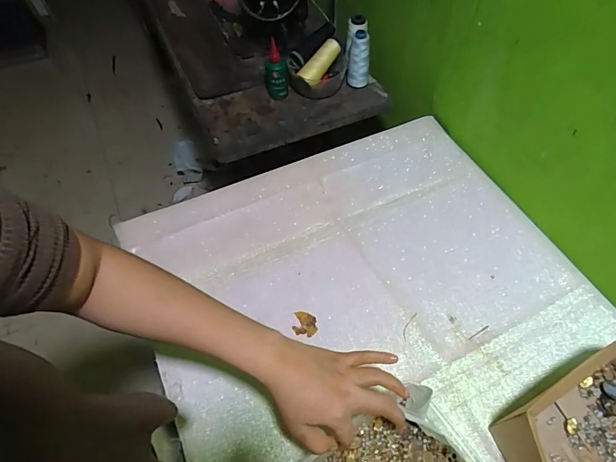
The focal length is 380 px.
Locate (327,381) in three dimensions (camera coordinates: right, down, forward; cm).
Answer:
(1.9, 14.4, 36.5)

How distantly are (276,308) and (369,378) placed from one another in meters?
0.216

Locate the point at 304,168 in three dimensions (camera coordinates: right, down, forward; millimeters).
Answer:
(-4, -111, 685)

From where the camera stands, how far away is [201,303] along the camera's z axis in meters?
0.368

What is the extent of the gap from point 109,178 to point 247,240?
4.433 ft

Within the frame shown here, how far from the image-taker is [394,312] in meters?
0.542

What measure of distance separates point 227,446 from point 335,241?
1.028ft

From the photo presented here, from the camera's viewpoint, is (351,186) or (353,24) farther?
(353,24)

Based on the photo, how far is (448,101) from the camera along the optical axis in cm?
71.5

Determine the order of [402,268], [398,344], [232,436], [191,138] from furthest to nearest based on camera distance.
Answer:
1. [191,138]
2. [402,268]
3. [398,344]
4. [232,436]

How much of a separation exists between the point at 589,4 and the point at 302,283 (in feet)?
1.635

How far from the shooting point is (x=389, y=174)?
66.7 centimetres

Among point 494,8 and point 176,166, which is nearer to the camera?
point 494,8

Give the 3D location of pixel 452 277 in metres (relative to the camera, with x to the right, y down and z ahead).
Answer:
(0.219, 0.071, 0.562)

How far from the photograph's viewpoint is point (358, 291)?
1.847ft

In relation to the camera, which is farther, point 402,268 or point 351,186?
point 351,186

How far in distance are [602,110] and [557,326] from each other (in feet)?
0.952

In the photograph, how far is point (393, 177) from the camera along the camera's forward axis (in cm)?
66.4

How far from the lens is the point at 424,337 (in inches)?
20.45

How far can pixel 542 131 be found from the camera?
1.764 ft

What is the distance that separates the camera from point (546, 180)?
22.49 inches

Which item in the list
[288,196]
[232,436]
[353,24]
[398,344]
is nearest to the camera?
[232,436]

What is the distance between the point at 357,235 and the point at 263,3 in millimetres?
509
